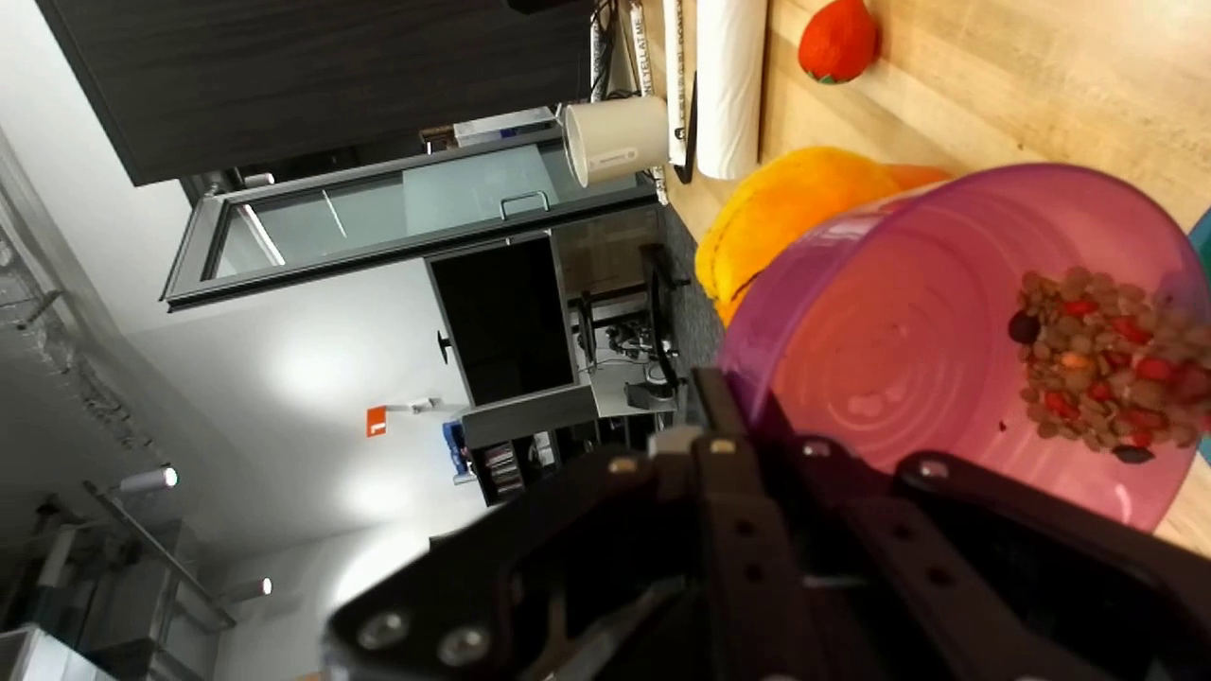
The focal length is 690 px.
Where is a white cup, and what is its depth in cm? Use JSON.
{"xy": [616, 129], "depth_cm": 80.2}
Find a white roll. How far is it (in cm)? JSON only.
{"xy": [716, 164], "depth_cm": 60.6}
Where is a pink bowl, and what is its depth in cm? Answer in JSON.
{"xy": [868, 346], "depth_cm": 19.2}
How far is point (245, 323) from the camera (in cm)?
434.9
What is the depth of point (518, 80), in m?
1.317
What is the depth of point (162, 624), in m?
4.851
